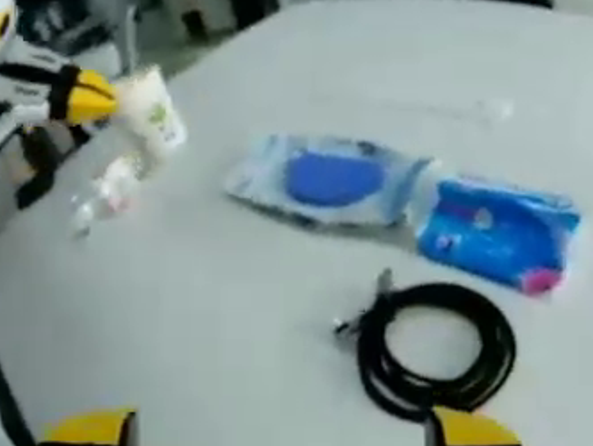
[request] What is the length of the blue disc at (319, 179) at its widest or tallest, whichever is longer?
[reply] 3.9 inches.
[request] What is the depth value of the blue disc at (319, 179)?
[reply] 14.9 inches.
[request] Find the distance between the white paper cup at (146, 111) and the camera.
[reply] 12.7 inches.
